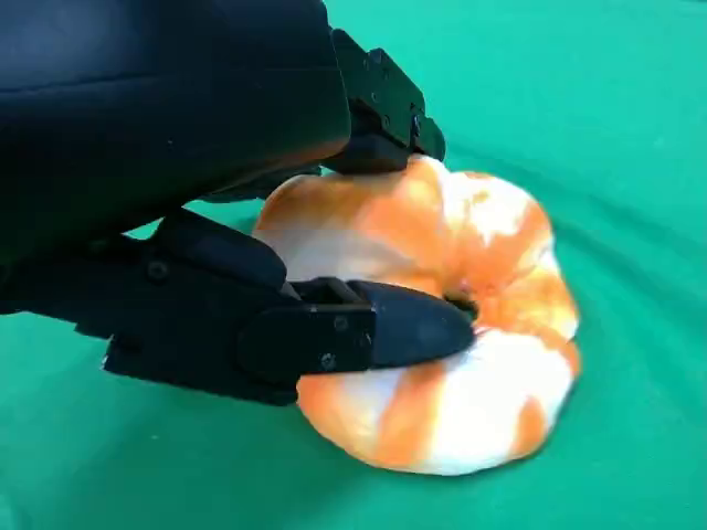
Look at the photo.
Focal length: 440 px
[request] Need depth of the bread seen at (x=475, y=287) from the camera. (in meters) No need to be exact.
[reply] approx. 0.12 m
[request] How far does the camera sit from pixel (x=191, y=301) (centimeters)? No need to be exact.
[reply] approx. 8 cm
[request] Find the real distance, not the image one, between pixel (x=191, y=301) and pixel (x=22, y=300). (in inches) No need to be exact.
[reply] approx. 1 in
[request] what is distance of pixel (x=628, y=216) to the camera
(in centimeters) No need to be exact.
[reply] approx. 17 cm
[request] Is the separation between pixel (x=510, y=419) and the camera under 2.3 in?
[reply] no
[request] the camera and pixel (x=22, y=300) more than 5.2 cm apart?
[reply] yes
